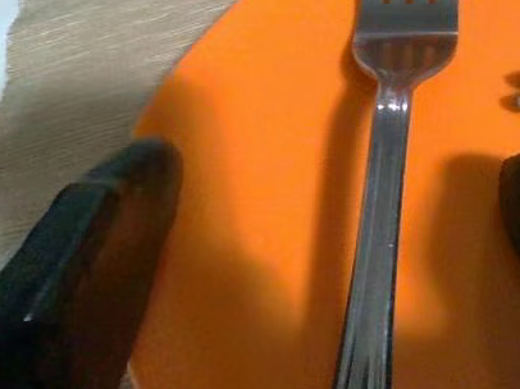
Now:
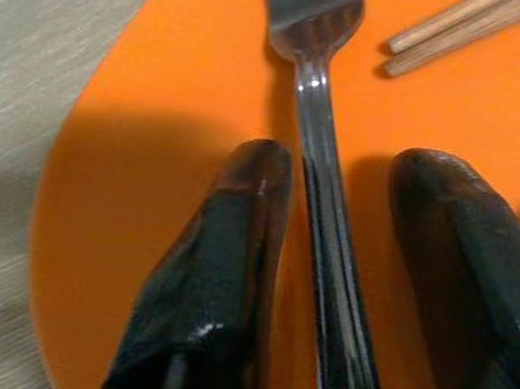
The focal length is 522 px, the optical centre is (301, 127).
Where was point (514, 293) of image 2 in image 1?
on the gripper
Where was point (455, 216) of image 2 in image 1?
on the gripper
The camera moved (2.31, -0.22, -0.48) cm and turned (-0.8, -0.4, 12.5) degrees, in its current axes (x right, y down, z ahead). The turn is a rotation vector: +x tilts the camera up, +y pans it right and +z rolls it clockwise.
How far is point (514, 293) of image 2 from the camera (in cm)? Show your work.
Match in image 1: it moves with the camera, so can't triangulate
Depth by eye ≈ 6.0 cm
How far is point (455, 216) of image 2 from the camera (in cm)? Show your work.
Match in image 1: it moves with the camera, so can't triangulate
Depth by eye ≈ 7.2 cm
